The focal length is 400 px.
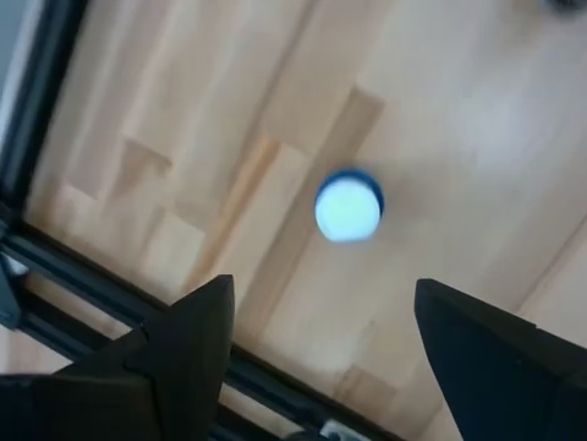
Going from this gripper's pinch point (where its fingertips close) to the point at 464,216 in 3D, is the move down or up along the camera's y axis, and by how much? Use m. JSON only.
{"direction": "up", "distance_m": 0.023}

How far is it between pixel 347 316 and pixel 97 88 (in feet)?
0.786

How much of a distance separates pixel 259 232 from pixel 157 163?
8.8 centimetres

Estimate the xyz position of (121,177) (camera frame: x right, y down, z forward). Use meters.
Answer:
(-0.126, -0.032, 0.288)

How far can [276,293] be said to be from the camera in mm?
287

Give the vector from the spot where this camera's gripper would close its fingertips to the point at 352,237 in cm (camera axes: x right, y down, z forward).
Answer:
(1.6, -1.3, 5.9)

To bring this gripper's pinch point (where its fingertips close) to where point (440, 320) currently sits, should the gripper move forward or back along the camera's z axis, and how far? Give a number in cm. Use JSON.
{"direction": "back", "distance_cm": 1.8}

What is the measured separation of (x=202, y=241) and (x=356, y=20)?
7.05 inches

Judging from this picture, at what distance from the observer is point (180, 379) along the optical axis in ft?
0.226

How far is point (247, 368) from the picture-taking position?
11.14 inches

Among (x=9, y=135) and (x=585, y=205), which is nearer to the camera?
(x=585, y=205)

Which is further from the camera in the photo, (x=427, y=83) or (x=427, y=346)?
(x=427, y=83)

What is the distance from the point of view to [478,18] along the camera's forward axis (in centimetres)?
23.2

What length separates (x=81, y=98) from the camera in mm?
281

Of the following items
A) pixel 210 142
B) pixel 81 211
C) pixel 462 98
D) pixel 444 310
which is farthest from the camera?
pixel 81 211

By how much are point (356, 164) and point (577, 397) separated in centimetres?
21.4

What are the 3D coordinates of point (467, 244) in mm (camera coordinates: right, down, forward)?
(113, 16, 258)

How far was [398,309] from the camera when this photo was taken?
10.80 inches

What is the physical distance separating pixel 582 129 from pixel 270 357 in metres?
0.253

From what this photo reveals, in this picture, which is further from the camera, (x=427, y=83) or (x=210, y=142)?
(x=210, y=142)

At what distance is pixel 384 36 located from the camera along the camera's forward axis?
242 mm

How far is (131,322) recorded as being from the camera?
28.7 cm

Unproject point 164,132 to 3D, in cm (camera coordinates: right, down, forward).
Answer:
(-9.0, -6.1, 27.6)

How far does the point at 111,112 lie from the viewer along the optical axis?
279mm

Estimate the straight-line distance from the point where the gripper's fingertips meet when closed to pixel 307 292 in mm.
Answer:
176

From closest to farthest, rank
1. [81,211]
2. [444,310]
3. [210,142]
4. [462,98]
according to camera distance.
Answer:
[444,310] < [462,98] < [210,142] < [81,211]

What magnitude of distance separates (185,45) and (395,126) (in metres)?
0.148
